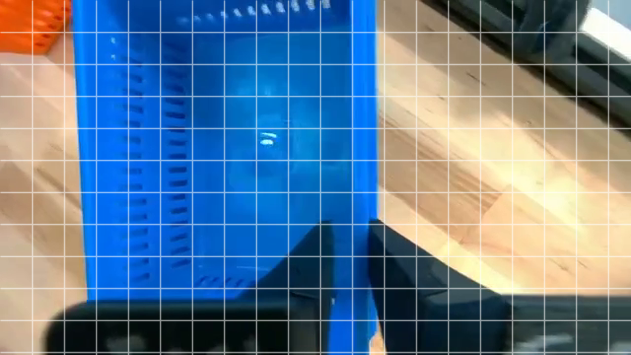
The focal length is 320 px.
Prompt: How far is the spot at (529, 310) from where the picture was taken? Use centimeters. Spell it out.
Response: three centimetres

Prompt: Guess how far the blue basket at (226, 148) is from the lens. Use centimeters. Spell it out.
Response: eighteen centimetres

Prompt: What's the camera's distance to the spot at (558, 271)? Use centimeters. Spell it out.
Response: eighteen centimetres

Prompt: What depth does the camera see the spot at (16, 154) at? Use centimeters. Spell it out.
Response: twenty-two centimetres

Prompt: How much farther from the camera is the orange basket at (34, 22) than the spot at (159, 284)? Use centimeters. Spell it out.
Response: three centimetres

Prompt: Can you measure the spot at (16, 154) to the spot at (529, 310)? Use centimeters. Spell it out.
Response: thirty centimetres

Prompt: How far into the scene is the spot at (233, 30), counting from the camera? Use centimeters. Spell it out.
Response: seventeen centimetres

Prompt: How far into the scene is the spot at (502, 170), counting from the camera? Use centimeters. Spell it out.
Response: eighteen centimetres

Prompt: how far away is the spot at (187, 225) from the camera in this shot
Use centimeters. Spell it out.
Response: eighteen centimetres

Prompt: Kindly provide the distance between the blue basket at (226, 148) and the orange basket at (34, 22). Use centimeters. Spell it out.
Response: fourteen centimetres

